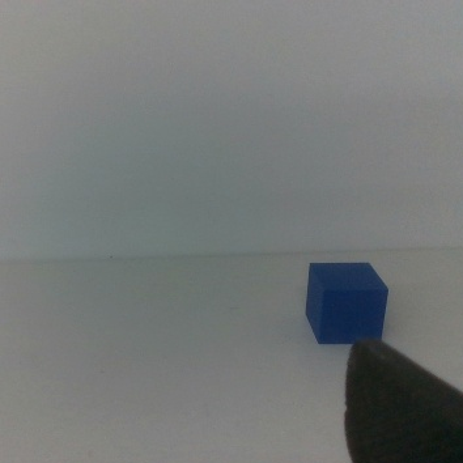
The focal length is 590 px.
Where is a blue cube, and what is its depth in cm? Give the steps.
Position in the image: (345, 289)
Opposite edges: (347, 263), (347, 343)
Apparent size = 343 - 263 = 80 px
Physical size: about 6.6 cm
Distance from the camera = focal length * physical size / apparent size = 590 * 6.6 / 80 = 48.7 cm
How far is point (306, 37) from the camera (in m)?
0.56
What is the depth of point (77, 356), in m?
0.48
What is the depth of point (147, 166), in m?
0.61
